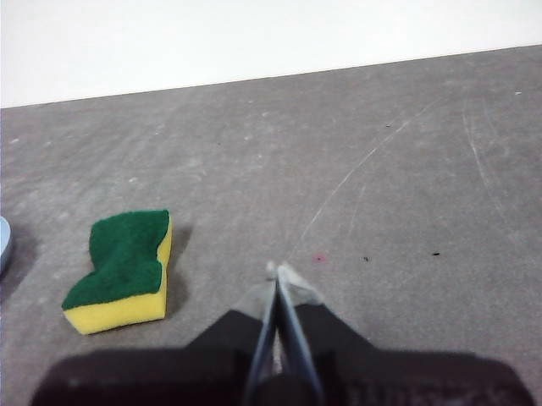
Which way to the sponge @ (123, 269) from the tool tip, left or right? left
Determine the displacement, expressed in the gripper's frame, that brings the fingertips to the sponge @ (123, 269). 0.111 m left, then 0.073 m down, then 0.125 m forward
